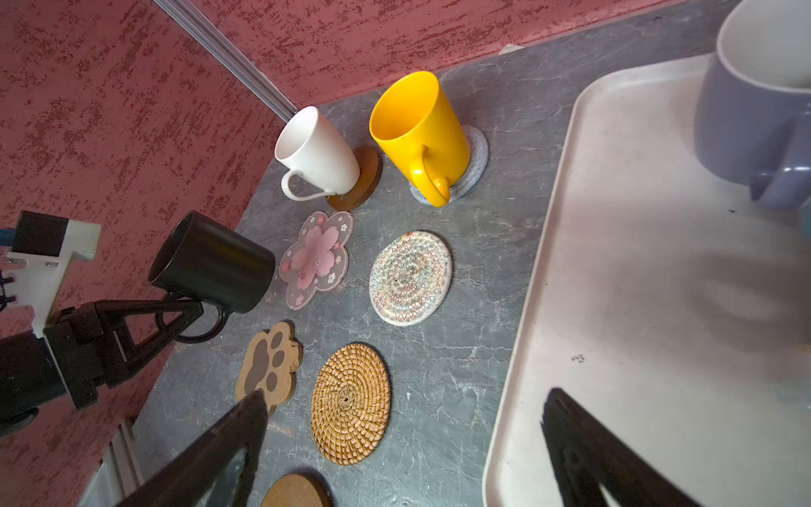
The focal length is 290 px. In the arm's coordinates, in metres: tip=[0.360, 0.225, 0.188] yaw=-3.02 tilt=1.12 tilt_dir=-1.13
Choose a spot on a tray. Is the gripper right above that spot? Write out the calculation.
Tray: pixel (665, 324)
Going straight down, the gripper lands at: (520, 423)
Offset right in the image ≈ 0.108 m
Offset up in the image ≈ 0.051 m
Image right, in the arm's axes = (cos(yaw), sin(yaw)) = (cos(-3.02), sin(-3.02)) = (-0.993, -0.121)
Image up, in the arm's axes = (-sin(yaw), cos(yaw)) = (0.121, -0.993)
Move = offset right × image right + offset up × image up = 0.108 × (-0.993, -0.121) + 0.051 × (0.121, -0.993) = (-0.101, -0.064) m
New position = tip + move = (0.360, 0.225) + (-0.101, -0.064) = (0.259, 0.161) m
Length of the move = √((-0.101)² + (-0.064)²) = 0.120 m
Lined up (within 0.02 m)? 0.120 ≥ 0.02, so no
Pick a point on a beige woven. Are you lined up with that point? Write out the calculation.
Beige woven: pixel (353, 393)
Going straight down, the gripper lands at: (520, 423)
Offset right in the image ≈ -0.164 m
Offset up in the image ≈ 0.030 m
Image right, in the arm's axes = (cos(yaw), sin(yaw)) = (cos(-3.02), sin(-3.02)) = (-0.993, -0.121)
Image up, in the arm's axes = (-sin(yaw), cos(yaw)) = (0.121, -0.993)
Move = offset right × image right + offset up × image up = -0.164 × (-0.993, -0.121) + 0.030 × (0.121, -0.993) = (0.166, -0.010) m
New position = tip + move = (0.360, 0.225) + (0.166, -0.010) = (0.526, 0.215) m
Length of the move = √(0.166² + (-0.010)²) = 0.166 m
Lined up (within 0.02 m)? 0.166 ≥ 0.02, so no
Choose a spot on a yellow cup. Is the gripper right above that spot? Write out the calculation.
Yellow cup: pixel (423, 122)
Going straight down, the gripper lands at: (520, 423)
Offset right in the image ≈ -0.011 m
Offset up in the image ≈ 0.219 m
Image right, in the arm's axes = (cos(yaw), sin(yaw)) = (cos(-3.02), sin(-3.02)) = (-0.993, -0.121)
Image up, in the arm's axes = (-sin(yaw), cos(yaw)) = (0.121, -0.993)
Move = offset right × image right + offset up × image up = -0.011 × (-0.993, -0.121) + 0.219 × (0.121, -0.993) = (0.037, -0.216) m
New position = tip + move = (0.360, 0.225) + (0.037, -0.216) = (0.397, 0.009) m
Length of the move = √(0.037² + (-0.216)²) = 0.219 m
Lined up (within 0.02 m)? 0.219 ≥ 0.02, so no
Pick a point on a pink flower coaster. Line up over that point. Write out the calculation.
Pink flower coaster: pixel (317, 257)
Going straight down, the gripper lands at: (520, 423)
Offset right in the image ≈ -0.248 m
Offset up in the image ≈ 0.209 m
Image right, in the arm's axes = (cos(yaw), sin(yaw)) = (cos(-3.02), sin(-3.02)) = (-0.993, -0.121)
Image up, in the arm's axes = (-sin(yaw), cos(yaw)) = (0.121, -0.993)
Move = offset right × image right + offset up × image up = -0.248 × (-0.993, -0.121) + 0.209 × (0.121, -0.993) = (0.272, -0.178) m
New position = tip + move = (0.360, 0.225) + (0.272, -0.178) = (0.632, 0.047) m
Length of the move = √(0.272² + (-0.178)²) = 0.325 m
Lined up before moving (within 0.02 m)? 0.325 ≥ 0.02, so no
